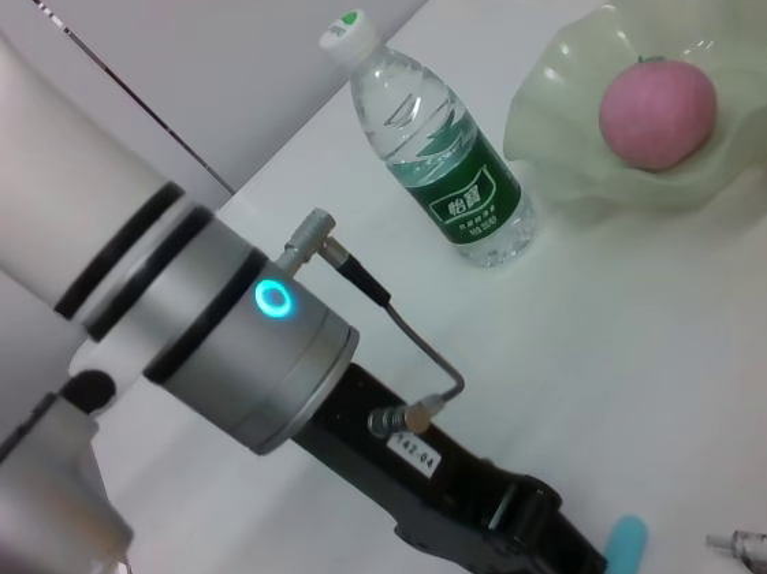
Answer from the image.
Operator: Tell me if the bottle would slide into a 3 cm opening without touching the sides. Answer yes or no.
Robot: No
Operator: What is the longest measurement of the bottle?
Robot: 18.0 cm
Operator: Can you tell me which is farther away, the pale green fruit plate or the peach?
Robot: The pale green fruit plate
